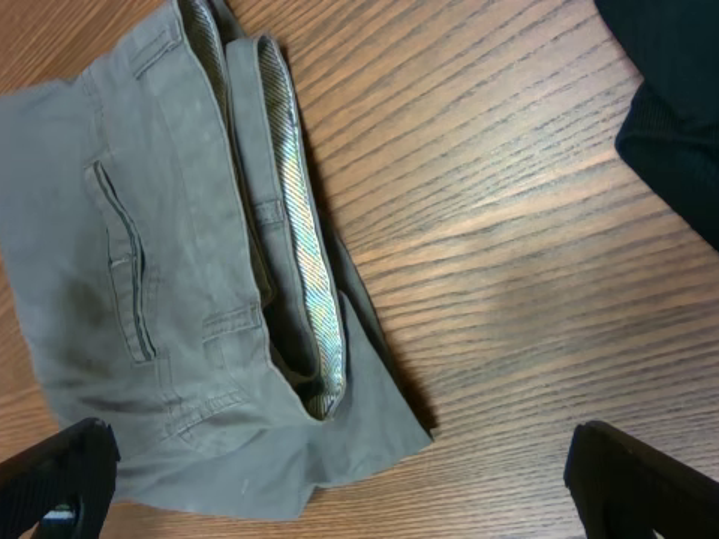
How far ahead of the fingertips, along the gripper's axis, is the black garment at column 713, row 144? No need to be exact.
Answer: The black garment at column 713, row 144: 11 centimetres.
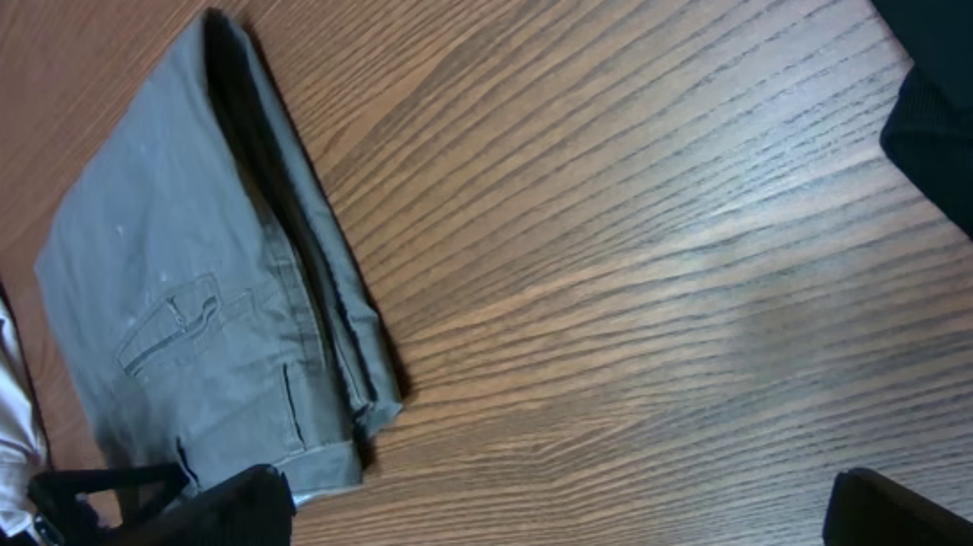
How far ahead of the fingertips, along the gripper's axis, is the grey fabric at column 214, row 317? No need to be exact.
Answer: The grey fabric at column 214, row 317: 23 centimetres.
